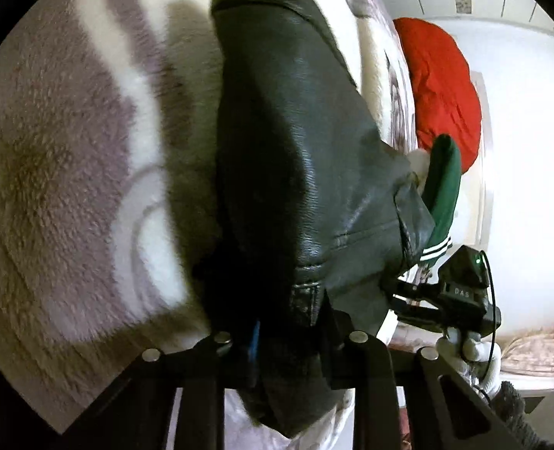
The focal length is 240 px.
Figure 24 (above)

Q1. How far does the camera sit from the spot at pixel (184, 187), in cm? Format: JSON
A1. {"estimate_cm": 10.0}

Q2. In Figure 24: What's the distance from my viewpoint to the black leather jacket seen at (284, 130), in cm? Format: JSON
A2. {"estimate_cm": 7.5}

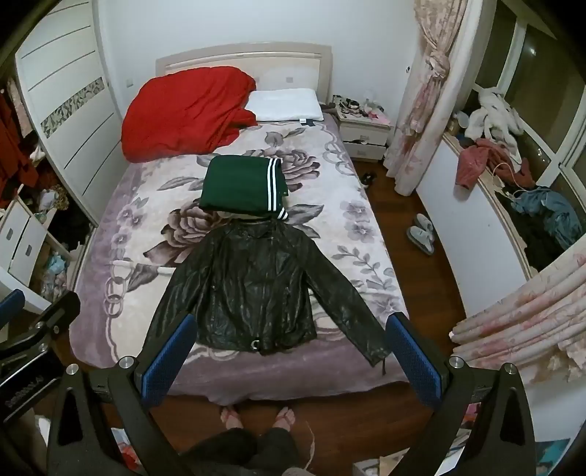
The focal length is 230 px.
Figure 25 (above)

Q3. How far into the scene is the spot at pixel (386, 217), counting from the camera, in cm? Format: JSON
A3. {"estimate_cm": 207.7}

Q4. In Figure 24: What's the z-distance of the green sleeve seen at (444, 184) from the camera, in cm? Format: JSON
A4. {"estimate_cm": 41.7}

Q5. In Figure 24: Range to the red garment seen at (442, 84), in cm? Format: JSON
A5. {"estimate_cm": 73.4}

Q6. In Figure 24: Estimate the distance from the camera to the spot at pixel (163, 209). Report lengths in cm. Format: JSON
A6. {"estimate_cm": 9.3}

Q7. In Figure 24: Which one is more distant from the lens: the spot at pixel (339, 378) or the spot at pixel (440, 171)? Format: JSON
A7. {"estimate": "spot at pixel (440, 171)"}

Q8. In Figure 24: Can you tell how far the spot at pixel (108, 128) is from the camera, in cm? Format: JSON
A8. {"estimate_cm": 6.8}

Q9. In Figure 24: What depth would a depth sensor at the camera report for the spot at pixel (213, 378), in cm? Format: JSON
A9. {"estimate_cm": 6.2}

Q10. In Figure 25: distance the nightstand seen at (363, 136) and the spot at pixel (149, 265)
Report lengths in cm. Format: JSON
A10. {"estimate_cm": 233.1}

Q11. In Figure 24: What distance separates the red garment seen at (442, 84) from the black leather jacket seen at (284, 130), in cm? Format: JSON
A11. {"estimate_cm": 118.0}

